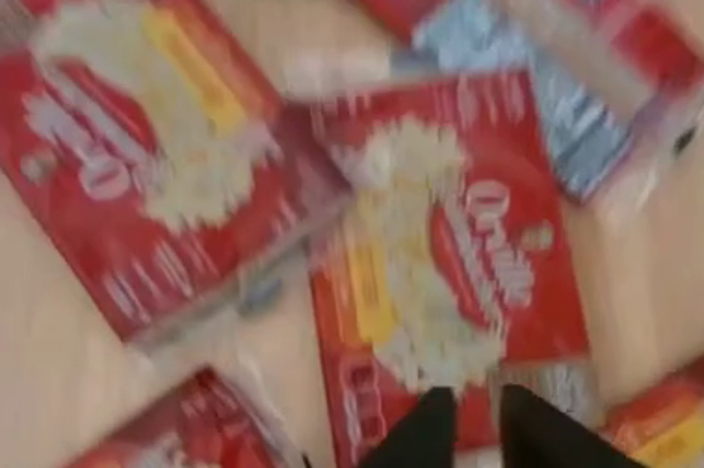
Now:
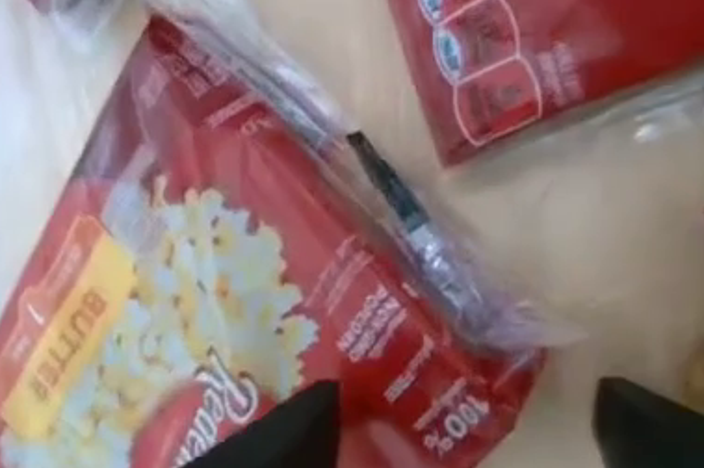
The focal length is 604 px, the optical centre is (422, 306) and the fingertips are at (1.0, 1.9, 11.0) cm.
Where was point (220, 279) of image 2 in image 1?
out of view
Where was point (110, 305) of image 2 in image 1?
out of view
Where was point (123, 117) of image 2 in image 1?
[163, 408]
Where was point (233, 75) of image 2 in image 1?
[241, 408]
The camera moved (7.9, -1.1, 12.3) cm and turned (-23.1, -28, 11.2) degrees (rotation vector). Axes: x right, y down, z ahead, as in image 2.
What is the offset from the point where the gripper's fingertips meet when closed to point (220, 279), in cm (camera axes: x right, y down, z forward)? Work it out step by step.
Same point in image 1: out of view, so can't triangulate
Estimated depth ~ 11.5 cm
Right of the camera = (x - centre x) * depth / focal length = (220 - 422) * 11.5 / 604 = -3.8 cm
Down from the camera = (y - centre y) * depth / focal length = (279 - 306) * 11.5 / 604 = -0.5 cm
Offset = (right, down, depth) - fingertips = (-3.8, -0.5, 11.5) - (1.0, 1.9, 11.0) = (-4.8, -2.4, 0.5) cm
Between the fingers? no
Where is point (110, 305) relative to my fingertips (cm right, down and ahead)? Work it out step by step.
Same point in image 1: out of view, so can't triangulate
Estimated depth ~ 12.9 cm
Right of the camera = (x - centre x) * depth / focal length = (110 - 422) * 12.9 / 604 = -6.7 cm
Down from the camera = (y - centre y) * depth / focal length = (305 - 306) * 12.9 / 604 = 0.0 cm
Offset = (right, down, depth) - fingertips = (-6.7, 0.0, 12.9) - (1.0, 1.9, 11.0) = (-7.7, -1.9, 1.9) cm
Between the fingers? no
